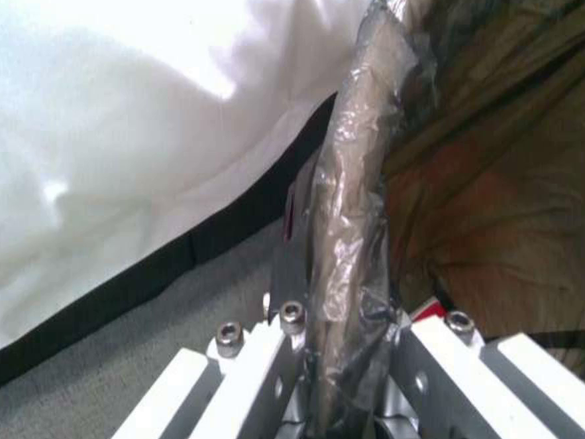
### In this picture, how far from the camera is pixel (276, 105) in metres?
0.192 metres

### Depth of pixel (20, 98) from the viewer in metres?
0.116 metres

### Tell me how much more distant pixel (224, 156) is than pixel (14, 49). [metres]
0.068 metres

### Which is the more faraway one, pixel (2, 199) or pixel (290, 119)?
pixel (290, 119)

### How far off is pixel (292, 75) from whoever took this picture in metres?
0.190 metres

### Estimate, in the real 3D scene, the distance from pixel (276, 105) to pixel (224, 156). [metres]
0.039 metres

